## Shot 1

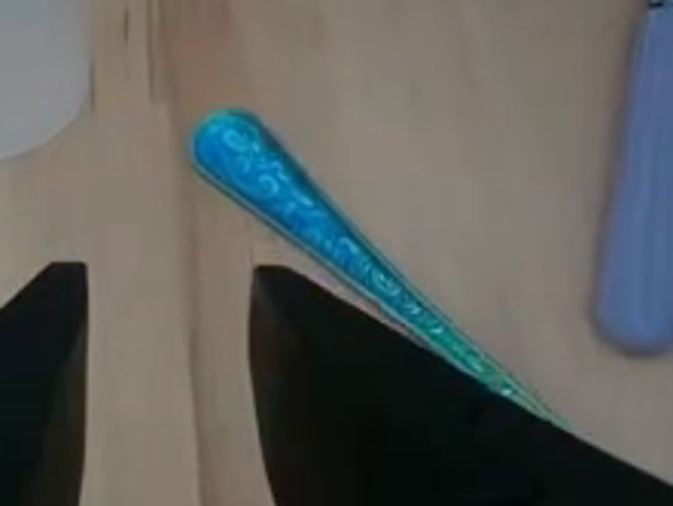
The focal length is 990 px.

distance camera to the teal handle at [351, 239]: 9.7 inches.
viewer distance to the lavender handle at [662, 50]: 10.4 inches.
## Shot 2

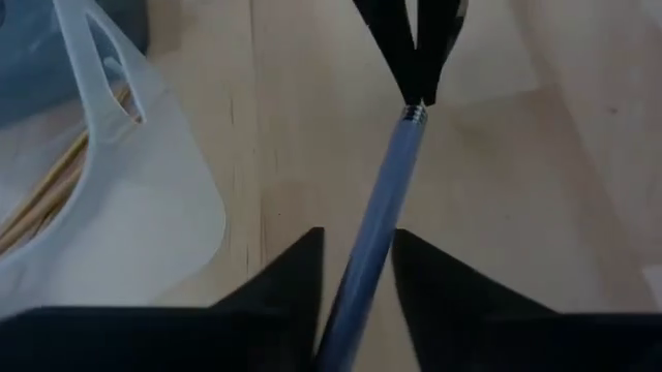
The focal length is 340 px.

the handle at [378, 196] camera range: 4.0 inches.
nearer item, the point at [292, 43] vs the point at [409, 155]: The point at [409, 155].
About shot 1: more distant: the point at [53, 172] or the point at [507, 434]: The point at [53, 172].
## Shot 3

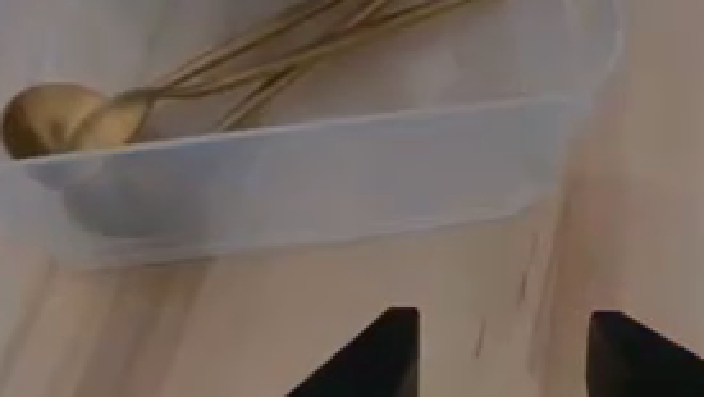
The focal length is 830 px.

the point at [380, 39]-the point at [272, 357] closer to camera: The point at [272, 357].
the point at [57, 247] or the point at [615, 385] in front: The point at [615, 385].
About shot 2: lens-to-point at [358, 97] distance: 6.4 inches.
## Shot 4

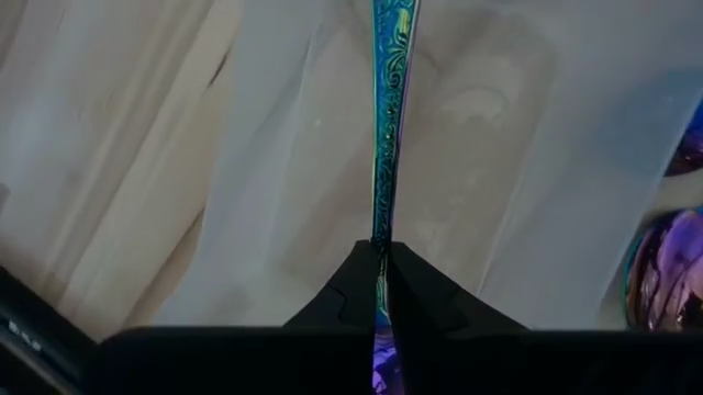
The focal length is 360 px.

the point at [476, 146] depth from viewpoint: 7.0 inches.
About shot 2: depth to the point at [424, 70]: 4.2 inches.
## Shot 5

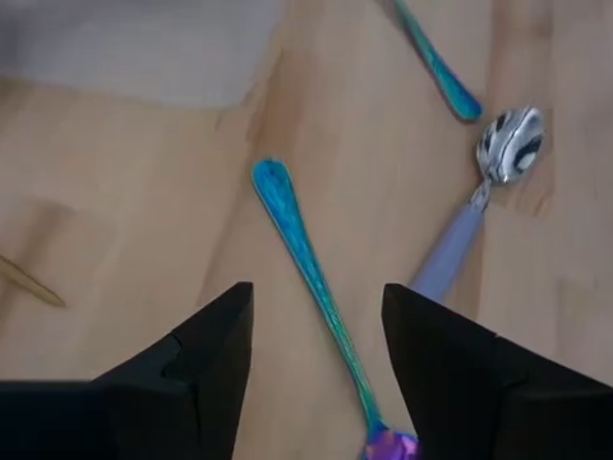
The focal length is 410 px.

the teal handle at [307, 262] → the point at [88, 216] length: 4.1 inches.
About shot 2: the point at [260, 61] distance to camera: 7.3 inches.
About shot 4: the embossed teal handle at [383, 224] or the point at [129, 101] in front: The embossed teal handle at [383, 224].
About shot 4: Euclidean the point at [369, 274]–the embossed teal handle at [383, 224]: 0.9 inches.
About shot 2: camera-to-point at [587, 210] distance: 4.9 inches.
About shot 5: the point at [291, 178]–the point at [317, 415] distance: 4.6 inches.
